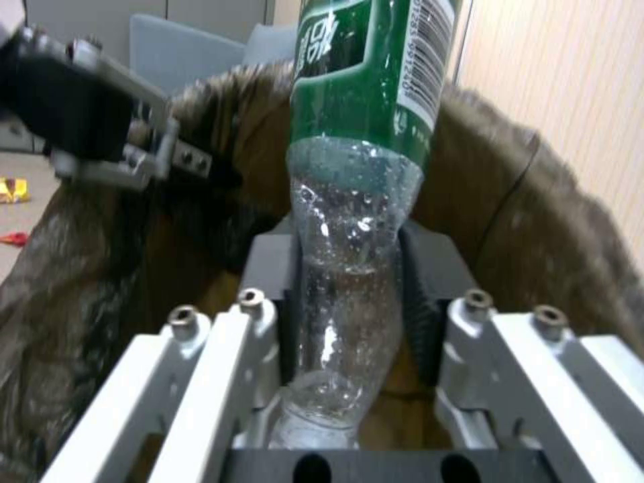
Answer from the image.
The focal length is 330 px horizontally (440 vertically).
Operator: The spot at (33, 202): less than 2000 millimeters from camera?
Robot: Yep
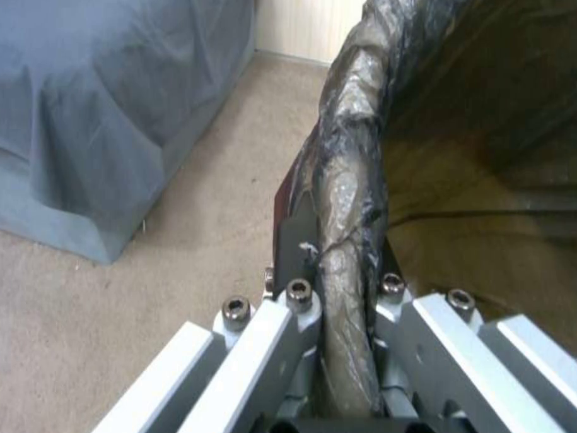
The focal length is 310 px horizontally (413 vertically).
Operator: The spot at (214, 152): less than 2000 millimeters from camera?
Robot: Yep
